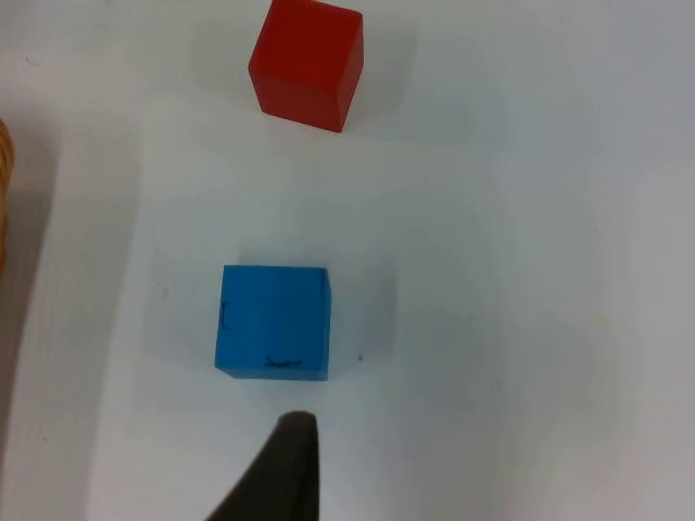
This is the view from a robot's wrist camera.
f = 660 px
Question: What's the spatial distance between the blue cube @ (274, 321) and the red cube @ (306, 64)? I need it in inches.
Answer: 5.4 in

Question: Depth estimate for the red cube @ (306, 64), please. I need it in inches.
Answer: 13.5 in

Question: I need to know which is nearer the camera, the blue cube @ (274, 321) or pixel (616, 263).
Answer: the blue cube @ (274, 321)

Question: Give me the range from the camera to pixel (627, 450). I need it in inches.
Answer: 13.1 in

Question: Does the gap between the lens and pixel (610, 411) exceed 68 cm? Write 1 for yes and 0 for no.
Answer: 0

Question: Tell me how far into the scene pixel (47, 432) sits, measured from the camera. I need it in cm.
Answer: 34.3 cm

